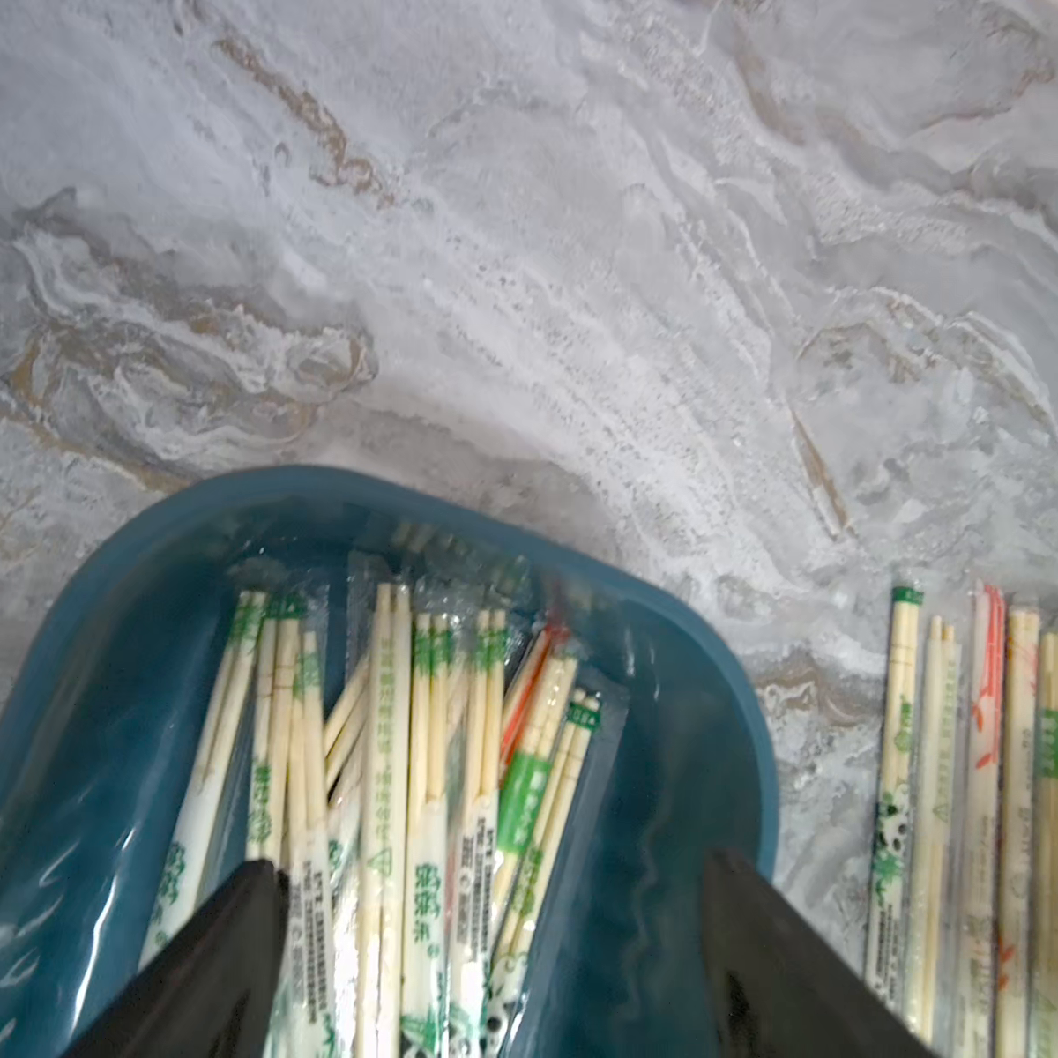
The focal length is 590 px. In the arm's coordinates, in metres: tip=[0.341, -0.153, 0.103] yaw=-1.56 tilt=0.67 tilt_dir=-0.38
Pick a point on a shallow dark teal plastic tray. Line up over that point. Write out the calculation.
Shallow dark teal plastic tray: at (19, 953)
Going straight down, the gripper lands at: (411, 770)
Error right in the picture ≈ -0.091 m
Error up in the picture ≈ -0.032 m
Picture right, in the arm's axes = (cos(yaw), sin(yaw)) = (cos(-1.56), sin(-1.56)) = (0.011, -1.000)
Picture up, in the arm's axes = (-sin(yaw), cos(yaw)) = (1.000, 0.011)
Move = error right × picture right + error up × picture up = -0.091 × (0.011, -1.000) + (-0.032) × (1.000, 0.011) = (-0.033, 0.091) m
Target = tip + move = (0.341, -0.153) + (-0.033, 0.091) = (0.308, -0.062) m
Length of the move = √((-0.033)² + 0.091²) = 0.097 m
Lined up to begin with (within 0.02 m)? 0.097 ≥ 0.02, so no
